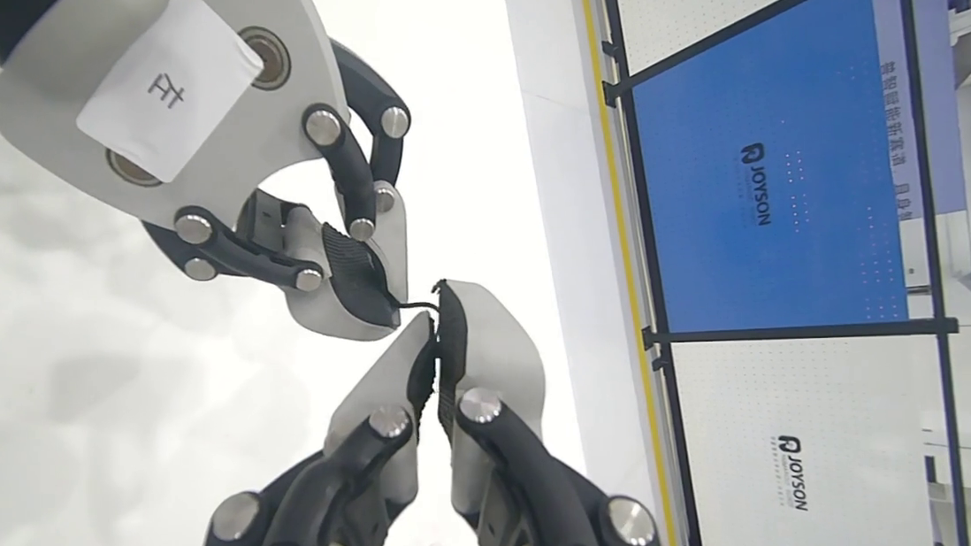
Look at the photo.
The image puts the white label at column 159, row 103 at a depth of 8.7 centimetres.
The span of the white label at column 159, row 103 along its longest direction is 3.8 centimetres.
